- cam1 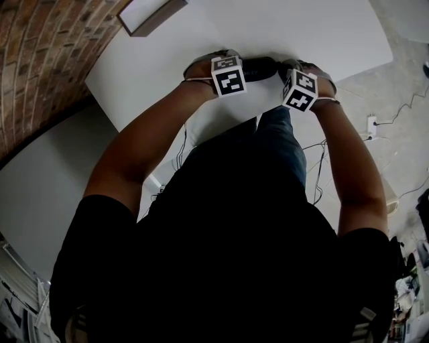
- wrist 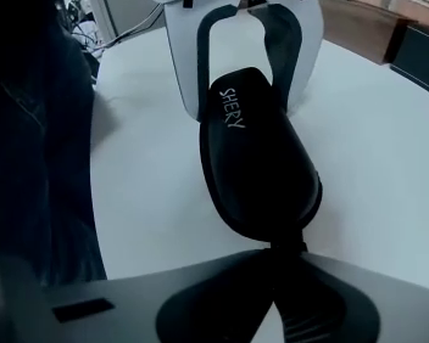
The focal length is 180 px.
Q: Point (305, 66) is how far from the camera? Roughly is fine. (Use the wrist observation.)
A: It's 12 centimetres away.
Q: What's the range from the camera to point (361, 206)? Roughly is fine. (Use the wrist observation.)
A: Approximately 12 centimetres.
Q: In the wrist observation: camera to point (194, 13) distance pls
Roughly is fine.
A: Looks like 10 centimetres.
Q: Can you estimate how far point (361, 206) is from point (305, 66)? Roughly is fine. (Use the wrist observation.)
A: Estimated: 13 centimetres.
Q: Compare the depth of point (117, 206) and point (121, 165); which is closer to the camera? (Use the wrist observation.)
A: Point (117, 206) sits closer.
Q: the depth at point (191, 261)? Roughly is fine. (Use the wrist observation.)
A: Point (191, 261) sits about 13 centimetres away.
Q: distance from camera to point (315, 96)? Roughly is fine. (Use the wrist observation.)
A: 20 centimetres from the camera.
